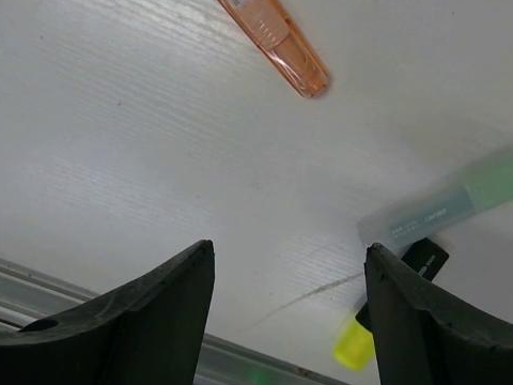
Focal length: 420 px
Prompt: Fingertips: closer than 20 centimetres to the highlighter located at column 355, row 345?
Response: Yes.

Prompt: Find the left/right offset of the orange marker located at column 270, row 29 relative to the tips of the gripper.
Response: Left 1.4 centimetres.

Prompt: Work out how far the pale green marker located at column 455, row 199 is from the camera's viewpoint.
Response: About 26.2 centimetres.

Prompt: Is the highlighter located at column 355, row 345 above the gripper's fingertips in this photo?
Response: No.

